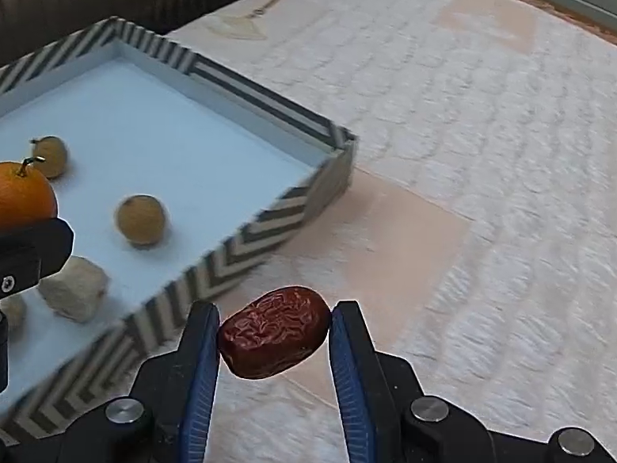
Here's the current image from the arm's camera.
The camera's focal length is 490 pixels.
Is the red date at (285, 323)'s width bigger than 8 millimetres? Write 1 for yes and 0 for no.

1

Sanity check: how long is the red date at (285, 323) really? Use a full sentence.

The longest measurement of the red date at (285, 323) is around 28 millimetres.

